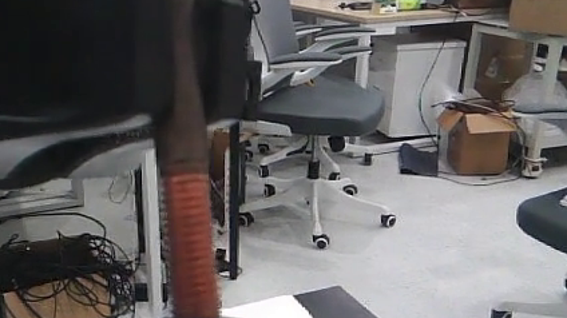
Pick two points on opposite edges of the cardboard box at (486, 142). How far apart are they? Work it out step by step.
Physical span ≈ 28.9 cm
Edges: (447, 142), (508, 142)
Span in pixels = 508 - 447 = 61 px
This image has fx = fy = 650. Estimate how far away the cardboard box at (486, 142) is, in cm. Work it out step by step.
Distance = focal length * physical span / span in pixels = 650 * 28.9 / 61 = 308.0 cm
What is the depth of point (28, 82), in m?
0.133
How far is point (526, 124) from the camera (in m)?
3.160
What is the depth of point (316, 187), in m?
2.766
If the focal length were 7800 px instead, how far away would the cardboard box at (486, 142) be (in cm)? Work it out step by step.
Distance = focal length * physical span / span in pixels = 7800 * 28.9 / 61 = 3695.4 cm
